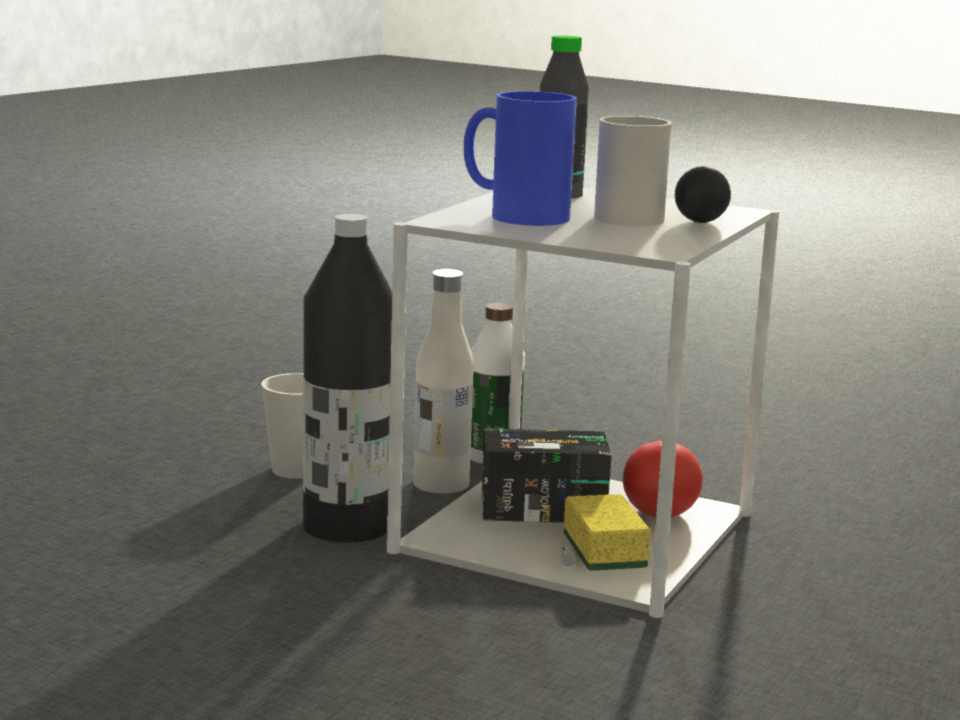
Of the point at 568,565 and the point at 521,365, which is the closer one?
the point at 568,565

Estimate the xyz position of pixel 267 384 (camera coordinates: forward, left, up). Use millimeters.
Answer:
(1646, 228, -26)

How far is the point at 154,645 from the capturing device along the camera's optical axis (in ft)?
4.17

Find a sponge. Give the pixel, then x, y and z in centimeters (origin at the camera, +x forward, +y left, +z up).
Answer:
(606, 532), at (141.5, -11.7, -15.9)

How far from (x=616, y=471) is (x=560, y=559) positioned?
0.27 m

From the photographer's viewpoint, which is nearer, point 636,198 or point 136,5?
point 636,198

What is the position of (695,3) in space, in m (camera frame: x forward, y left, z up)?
(5.234, -0.735, 1.215)

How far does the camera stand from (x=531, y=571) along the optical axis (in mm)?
1418

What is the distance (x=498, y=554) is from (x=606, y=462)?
14.9cm

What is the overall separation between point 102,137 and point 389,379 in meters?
2.53

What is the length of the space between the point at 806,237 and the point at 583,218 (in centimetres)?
160.4

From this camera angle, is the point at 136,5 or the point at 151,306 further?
the point at 136,5

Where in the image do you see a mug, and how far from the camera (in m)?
[632, 170], 1.389 m

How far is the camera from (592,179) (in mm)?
3465

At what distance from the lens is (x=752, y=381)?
1.54 meters

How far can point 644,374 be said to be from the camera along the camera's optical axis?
2.05 metres

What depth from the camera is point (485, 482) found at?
1.52 m

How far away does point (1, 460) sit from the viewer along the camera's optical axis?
5.446 ft

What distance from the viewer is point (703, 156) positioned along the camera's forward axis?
383.9 centimetres
